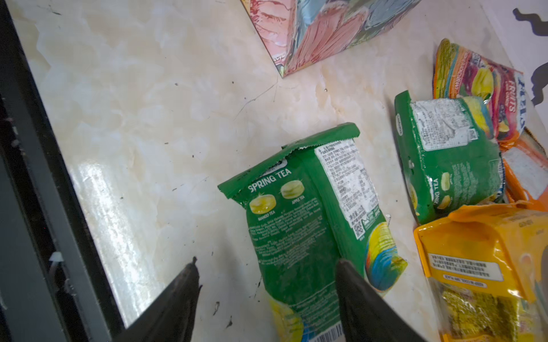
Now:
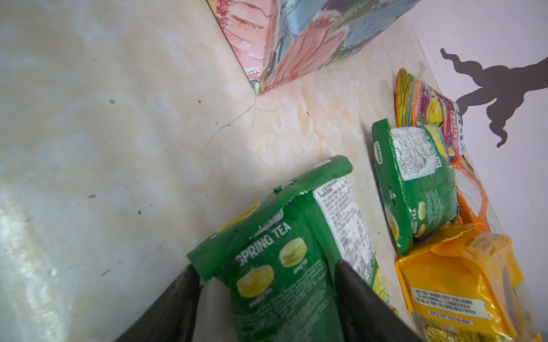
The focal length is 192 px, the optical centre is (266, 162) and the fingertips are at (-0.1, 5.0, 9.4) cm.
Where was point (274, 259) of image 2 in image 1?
[276, 191]
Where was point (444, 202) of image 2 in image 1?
[479, 176]
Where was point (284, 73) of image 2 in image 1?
[305, 57]
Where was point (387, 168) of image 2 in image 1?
[407, 139]
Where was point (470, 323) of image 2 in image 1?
[483, 285]
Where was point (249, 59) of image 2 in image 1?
[275, 47]
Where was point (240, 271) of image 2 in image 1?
[251, 195]
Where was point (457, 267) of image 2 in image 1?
[475, 234]
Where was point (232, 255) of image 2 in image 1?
[245, 185]
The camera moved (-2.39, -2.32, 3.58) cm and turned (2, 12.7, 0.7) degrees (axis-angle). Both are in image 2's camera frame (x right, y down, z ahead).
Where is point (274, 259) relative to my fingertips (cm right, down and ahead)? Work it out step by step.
In image 1: (276, 191)
Lens distortion: small
Without the rotation = (276, 191) rotated by (-2, -12.7, -0.7) degrees = (233, 198)
Shift in y = 198 - 259 = -61 px
Pixels from centre = 198 - 162 = 36 px
Depth = (focal length · move down - pixels from centre · move ahead) / shift = (192 · (-2.32) - 36 · 3.58) / (-61) = (-445.44 - 128.88) / (-61) = -574.32 / (-61) = 9.4 cm
Right of the camera ≈ 0.4 cm
Down from the camera ≈ 4.5 cm
Offset = (right, down, depth) - fingertips = (0.4, 4.5, 9.4) - (-0.1, 5.0, 9.4) = (0.5, -0.5, 0.0) cm
Between the fingers? yes
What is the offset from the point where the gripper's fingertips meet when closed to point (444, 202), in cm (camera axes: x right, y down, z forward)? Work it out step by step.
In image 1: (479, 176)
Lens distortion: small
Without the rotation = (479, 176) rotated by (-2, -12.7, -0.7) degrees = (402, 178)
Shift in x = 402 - 444 = -42 px
Pixels from centre = 402 - 266 = 136 px
Depth = (focal length · move right - pixels from centre · move ahead) / shift = (192 · (-2.39) - 136 · 3.58) / (-42) = (-458.88 - 486.88) / (-42) = -945.76 / (-42) = 22.5 cm
Right of the camera ≈ 21.0 cm
Down from the camera ≈ 4.4 cm
Offset = (right, down, depth) - fingertips = (21.0, 4.4, 22.5) - (-0.1, 5.0, 9.4) = (21.1, -0.6, 13.1) cm
Between the fingers? no
